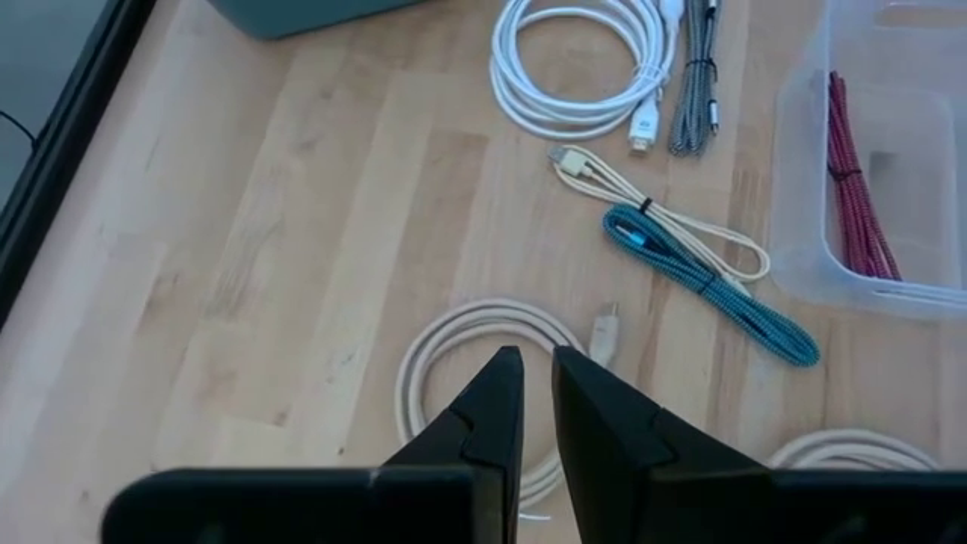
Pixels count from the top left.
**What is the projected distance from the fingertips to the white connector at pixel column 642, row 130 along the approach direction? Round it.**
~29 cm

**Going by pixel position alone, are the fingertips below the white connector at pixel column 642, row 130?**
yes

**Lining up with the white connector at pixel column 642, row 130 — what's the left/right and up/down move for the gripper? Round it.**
right 11 cm and up 3 cm

